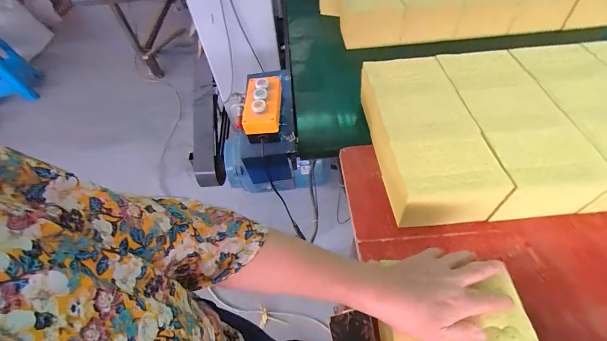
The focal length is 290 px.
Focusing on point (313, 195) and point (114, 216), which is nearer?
point (114, 216)

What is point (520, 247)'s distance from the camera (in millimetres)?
488

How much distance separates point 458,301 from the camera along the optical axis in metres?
0.310

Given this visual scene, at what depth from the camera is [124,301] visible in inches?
8.12

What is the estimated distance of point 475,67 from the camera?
1.984 ft

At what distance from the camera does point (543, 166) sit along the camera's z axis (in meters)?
0.471

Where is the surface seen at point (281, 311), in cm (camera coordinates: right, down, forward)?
(-9.2, 59.2, 121.2)

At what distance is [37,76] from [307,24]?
2.151 m

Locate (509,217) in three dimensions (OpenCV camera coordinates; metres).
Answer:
(0.367, 0.084, 0.515)

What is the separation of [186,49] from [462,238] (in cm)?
195.9

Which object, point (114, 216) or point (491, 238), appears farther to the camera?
point (491, 238)

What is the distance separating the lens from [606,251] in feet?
1.544

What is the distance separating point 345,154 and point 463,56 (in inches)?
13.34

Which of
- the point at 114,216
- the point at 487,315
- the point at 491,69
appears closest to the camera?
the point at 114,216

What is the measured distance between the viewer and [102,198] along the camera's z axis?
225mm

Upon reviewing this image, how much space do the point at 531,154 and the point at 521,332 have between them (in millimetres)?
298

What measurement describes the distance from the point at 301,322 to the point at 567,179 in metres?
1.045

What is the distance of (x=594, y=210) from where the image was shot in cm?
50.9

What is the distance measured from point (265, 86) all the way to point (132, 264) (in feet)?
1.580

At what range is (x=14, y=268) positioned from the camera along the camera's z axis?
15.6 cm

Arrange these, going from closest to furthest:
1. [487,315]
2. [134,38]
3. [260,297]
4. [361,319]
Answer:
[487,315] → [361,319] → [260,297] → [134,38]

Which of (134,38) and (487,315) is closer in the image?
(487,315)

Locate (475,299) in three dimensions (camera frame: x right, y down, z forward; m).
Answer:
(0.188, 0.141, 0.315)
